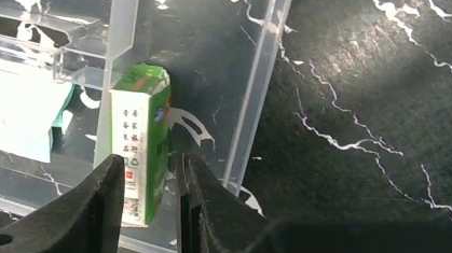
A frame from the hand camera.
<question>Let me know the depth of the green packet. [metres]</question>
<answer>about 0.148 metres</answer>
<question>Tell me how long the green packet is, end to end. [metres]</question>
<answer>about 0.065 metres</answer>
